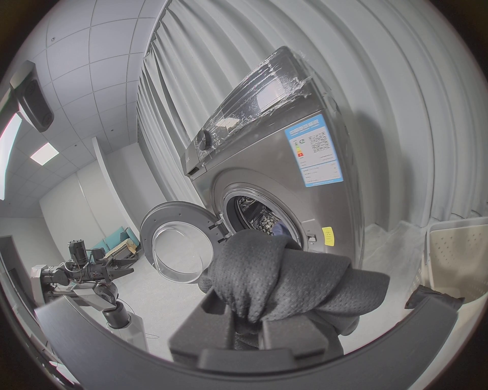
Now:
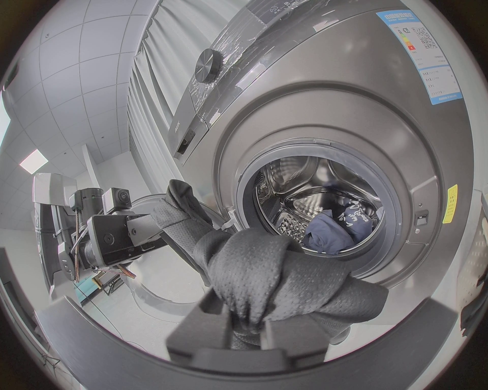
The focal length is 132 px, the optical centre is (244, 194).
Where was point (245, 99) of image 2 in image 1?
[223, 166]
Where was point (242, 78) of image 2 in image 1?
[221, 155]
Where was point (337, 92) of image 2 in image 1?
[260, 174]
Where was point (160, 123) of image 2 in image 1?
[170, 128]
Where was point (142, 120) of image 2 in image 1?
[153, 121]
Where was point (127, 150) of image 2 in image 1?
[136, 141]
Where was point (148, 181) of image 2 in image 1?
[155, 174]
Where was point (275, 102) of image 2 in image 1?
[236, 170]
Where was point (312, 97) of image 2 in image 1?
[251, 173]
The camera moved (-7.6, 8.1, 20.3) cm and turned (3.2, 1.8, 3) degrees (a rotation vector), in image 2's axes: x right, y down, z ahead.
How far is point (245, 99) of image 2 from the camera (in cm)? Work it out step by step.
Match in image 1: (223, 166)
Lens distortion: too large to triangulate
Depth ~ 16.9 cm
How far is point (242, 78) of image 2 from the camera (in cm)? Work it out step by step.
Match in image 1: (221, 155)
Lens distortion: too large to triangulate
Depth ~ 15.1 cm
